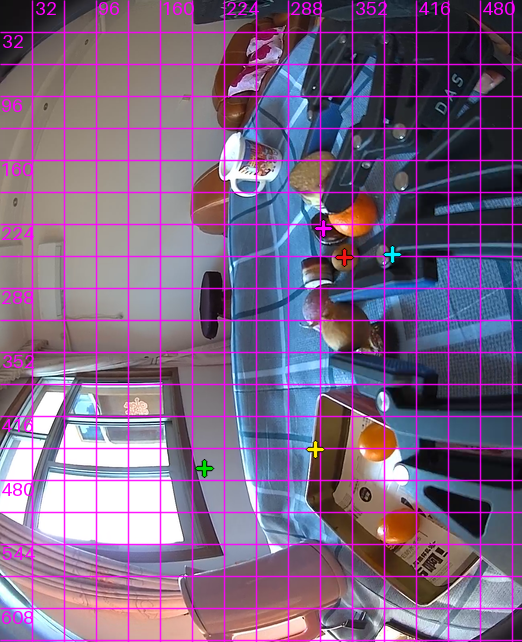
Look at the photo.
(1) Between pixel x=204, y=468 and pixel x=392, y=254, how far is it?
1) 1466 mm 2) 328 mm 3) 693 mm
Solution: 1)
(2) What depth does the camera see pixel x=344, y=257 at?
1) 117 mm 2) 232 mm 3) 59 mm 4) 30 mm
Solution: 2)
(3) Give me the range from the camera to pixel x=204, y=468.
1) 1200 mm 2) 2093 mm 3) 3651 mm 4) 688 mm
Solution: 1)
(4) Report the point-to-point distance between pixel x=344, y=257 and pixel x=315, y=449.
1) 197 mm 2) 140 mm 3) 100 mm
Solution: 1)
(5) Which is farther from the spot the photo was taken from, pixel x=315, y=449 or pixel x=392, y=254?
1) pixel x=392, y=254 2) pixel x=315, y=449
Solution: 2)
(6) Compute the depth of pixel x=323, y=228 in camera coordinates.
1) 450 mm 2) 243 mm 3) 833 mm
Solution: 2)
